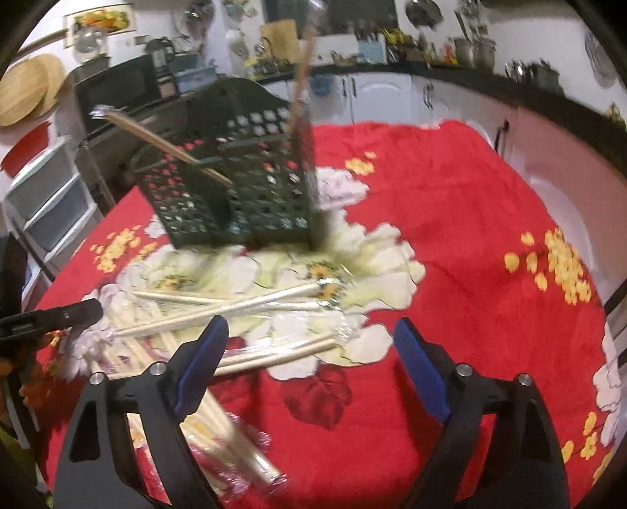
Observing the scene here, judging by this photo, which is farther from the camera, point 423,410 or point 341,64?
point 341,64

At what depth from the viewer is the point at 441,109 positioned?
737 millimetres

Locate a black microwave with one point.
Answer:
[118, 86]

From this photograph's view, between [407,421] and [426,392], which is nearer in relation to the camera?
[426,392]

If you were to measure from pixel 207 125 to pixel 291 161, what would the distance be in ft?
0.423

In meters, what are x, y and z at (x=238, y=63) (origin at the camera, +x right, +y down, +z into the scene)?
(-0.632, -1.665, 1.495)

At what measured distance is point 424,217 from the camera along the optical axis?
8.57 inches

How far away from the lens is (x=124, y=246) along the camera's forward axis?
0.282 m

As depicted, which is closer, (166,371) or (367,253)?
(166,371)

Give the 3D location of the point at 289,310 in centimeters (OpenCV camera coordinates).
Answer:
(-1.6, 3.9, 17.2)

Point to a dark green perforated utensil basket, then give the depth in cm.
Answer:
(235,184), 18.6 cm

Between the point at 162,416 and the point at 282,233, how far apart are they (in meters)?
0.188

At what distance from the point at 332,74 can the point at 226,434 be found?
5.522ft

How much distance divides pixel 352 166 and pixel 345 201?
92 mm

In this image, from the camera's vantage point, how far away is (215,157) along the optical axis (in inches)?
6.74

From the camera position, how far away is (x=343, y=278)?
7.27 inches

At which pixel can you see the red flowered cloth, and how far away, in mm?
[470,235], 188 mm

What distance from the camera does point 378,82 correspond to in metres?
1.178

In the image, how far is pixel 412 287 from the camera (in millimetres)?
164

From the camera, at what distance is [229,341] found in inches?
6.25
